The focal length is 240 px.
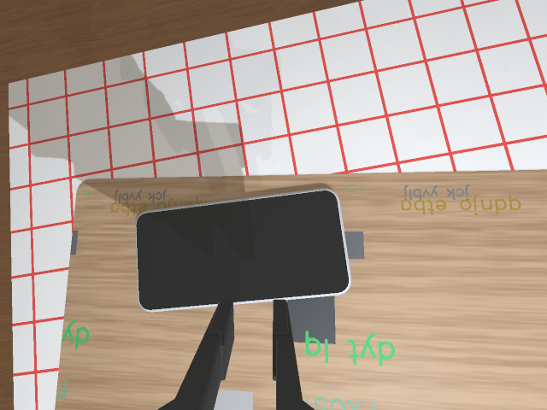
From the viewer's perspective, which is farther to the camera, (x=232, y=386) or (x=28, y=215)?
(x=28, y=215)

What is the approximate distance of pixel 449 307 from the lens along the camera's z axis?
16.2cm

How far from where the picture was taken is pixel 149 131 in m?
0.200

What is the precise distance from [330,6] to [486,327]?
4.533ft

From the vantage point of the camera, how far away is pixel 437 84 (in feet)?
0.595

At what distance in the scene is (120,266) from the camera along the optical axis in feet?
0.619

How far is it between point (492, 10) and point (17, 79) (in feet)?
6.153

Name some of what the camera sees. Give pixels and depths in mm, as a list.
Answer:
- phone (242, 251): 172 mm

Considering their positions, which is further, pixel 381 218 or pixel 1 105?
pixel 1 105

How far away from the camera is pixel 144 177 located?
196 millimetres

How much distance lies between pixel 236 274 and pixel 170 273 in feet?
0.159

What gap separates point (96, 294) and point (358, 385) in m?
0.202

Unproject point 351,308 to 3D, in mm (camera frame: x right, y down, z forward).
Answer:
(54, 72, 168)

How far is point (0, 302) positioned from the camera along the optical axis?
1107 mm

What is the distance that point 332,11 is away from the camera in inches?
7.74

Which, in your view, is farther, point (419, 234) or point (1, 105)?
point (1, 105)

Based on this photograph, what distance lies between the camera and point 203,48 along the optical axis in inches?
8.05

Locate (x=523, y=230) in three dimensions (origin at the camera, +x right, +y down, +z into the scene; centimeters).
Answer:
(16.8, 1.7, 16.3)
